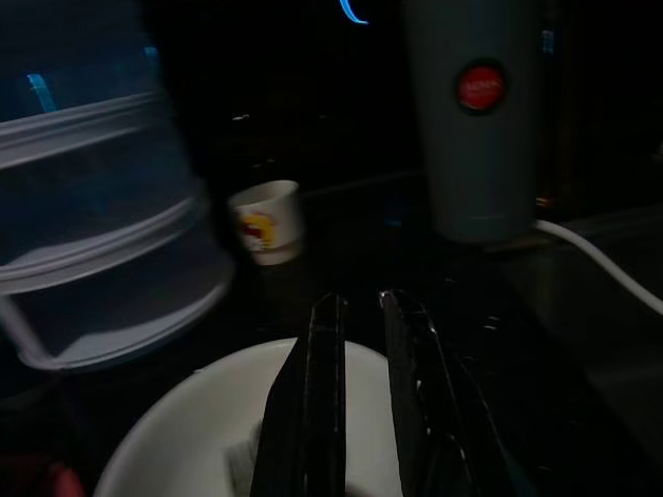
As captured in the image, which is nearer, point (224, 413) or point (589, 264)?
point (224, 413)

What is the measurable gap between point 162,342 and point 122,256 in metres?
0.10

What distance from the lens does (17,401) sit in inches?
15.12

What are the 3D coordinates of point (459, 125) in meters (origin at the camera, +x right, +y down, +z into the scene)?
(0.118, -0.113, 0.390)

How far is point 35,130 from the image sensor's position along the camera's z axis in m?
0.32

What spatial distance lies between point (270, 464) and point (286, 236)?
44.1cm

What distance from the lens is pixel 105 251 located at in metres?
0.36

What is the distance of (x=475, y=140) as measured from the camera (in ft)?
1.29

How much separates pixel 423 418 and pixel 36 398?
43.6cm

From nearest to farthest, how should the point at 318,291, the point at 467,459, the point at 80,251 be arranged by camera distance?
the point at 467,459 → the point at 80,251 → the point at 318,291

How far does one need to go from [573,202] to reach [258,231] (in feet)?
1.20

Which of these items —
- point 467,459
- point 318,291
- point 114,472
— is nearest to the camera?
point 467,459

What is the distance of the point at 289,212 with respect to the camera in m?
0.49

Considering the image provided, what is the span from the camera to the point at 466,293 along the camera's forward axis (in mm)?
377

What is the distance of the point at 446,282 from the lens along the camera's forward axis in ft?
1.31

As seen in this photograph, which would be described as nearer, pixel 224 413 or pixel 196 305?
pixel 224 413

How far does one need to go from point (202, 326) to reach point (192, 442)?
18.8 cm

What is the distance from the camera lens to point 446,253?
44.6cm

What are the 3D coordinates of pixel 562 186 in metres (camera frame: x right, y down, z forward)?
(0.266, -0.072, 0.487)

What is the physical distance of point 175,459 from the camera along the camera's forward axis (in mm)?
242

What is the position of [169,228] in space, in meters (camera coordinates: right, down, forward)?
(-0.149, -0.018, 0.394)

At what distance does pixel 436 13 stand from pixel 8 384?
0.52 metres

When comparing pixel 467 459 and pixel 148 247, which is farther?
pixel 148 247
